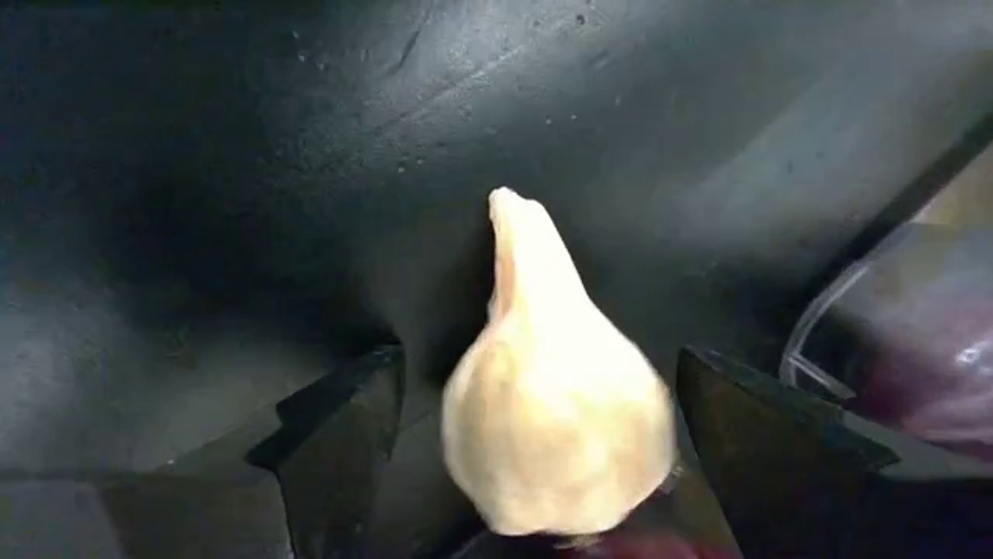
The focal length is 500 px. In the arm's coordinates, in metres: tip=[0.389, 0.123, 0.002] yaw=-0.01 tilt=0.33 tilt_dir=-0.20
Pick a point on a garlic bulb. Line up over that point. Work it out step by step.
Garlic bulb: at (557, 402)
Where the gripper would land: (546, 371)
Offset right in the picture: about -0.005 m, ignoring height (the point only appears right of the landing spot because of the viewpoint)
Offset up in the picture: about 0.005 m, ignoring height (the point only appears below the landing spot because of the viewpoint)
Picture right, in the arm's axes = (cos(yaw), sin(yaw)) = (cos(-0.01), sin(-0.01)) = (1.000, -0.010)
Picture up, in the arm's axes = (-sin(yaw), cos(yaw)) = (0.010, 1.000)
Move = offset right * picture right + offset up * picture up = -0.005 * (1.000, -0.010) + 0.005 * (0.010, 1.000) = (-0.005, 0.005) m
Target = tip + move = (0.389, 0.123) + (-0.005, 0.005) = (0.384, 0.128) m
Distance to move = sqrt((-0.005)^2 + 0.005^2) = 0.007 m
Lined up before moving (within 0.02 m)? 0.007 < 0.02, so yes
